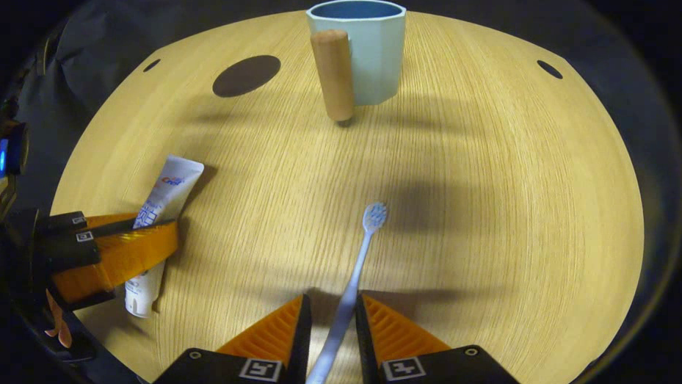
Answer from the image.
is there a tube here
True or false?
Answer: true
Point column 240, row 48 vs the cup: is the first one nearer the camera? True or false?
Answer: false
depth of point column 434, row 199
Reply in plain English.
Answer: The estimated depth of point column 434, row 199 from the camera is 17.0 cm.
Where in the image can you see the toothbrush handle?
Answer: column 337, row 327
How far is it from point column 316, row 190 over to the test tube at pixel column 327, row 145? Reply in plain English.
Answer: I don't see the test tube anywhere in the frame.
